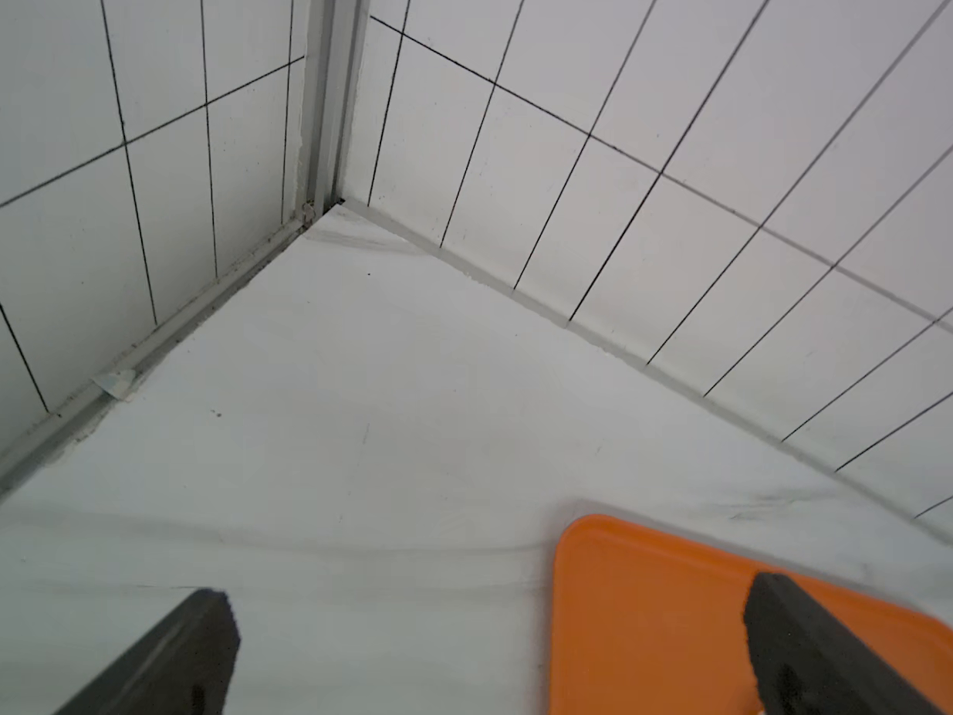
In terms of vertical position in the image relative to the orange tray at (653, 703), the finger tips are further up.
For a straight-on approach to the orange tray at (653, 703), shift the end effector 11 cm to the right and 21 cm down.
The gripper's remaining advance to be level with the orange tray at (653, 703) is 9 cm.
